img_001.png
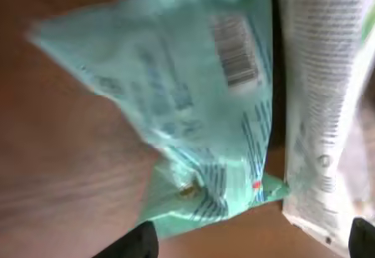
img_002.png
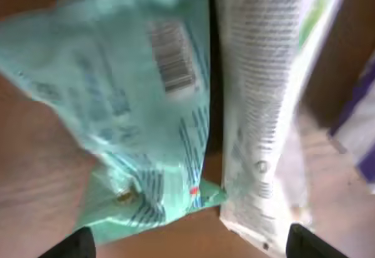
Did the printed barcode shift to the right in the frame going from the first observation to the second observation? No
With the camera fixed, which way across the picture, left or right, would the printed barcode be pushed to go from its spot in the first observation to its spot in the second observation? Left
